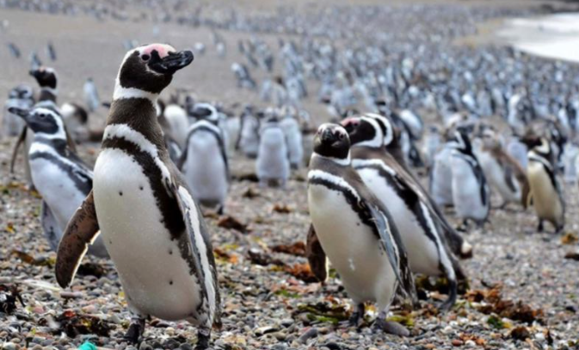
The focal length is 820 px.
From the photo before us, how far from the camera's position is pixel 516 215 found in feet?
37.0

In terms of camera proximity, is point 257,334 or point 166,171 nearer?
point 166,171

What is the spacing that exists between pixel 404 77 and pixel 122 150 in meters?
27.0

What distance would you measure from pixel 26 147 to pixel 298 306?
421cm

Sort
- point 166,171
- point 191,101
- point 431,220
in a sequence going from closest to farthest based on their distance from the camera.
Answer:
point 166,171
point 431,220
point 191,101

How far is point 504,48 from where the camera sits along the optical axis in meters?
43.8

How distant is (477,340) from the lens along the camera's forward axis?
181 inches

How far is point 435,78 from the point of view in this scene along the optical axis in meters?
30.9

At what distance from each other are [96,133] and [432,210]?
26.6 ft

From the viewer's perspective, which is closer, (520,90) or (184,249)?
(184,249)

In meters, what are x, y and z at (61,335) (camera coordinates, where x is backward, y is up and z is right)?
(-3.49, -0.69, -0.98)

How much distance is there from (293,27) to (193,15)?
6594 mm

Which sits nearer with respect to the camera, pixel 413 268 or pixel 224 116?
pixel 413 268

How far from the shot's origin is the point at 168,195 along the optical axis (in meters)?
3.38

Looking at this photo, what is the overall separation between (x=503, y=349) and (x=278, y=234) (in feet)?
12.3

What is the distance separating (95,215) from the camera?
3.71 meters

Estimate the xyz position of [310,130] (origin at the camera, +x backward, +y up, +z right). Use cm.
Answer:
(-1462, 79, 37)

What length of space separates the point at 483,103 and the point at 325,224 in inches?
850

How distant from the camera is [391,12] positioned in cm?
6731

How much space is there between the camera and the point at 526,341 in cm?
473

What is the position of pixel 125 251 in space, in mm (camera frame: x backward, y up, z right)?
(-3438, -321, -692)

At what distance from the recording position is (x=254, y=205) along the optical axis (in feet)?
32.4

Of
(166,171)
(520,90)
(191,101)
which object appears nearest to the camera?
(166,171)
